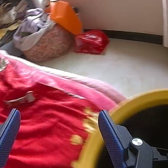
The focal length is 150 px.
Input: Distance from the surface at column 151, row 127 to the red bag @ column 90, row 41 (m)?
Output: 1.27 meters
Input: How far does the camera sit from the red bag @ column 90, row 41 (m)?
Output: 1.42 meters
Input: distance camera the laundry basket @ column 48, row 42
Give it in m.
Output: 1.40 meters
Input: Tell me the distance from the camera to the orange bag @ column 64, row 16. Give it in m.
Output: 1.36 meters
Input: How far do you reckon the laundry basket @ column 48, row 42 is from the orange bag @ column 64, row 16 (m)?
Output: 0.32 meters
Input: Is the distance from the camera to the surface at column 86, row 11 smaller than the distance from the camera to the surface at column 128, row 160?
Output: no
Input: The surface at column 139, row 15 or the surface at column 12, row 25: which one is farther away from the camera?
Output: the surface at column 12, row 25
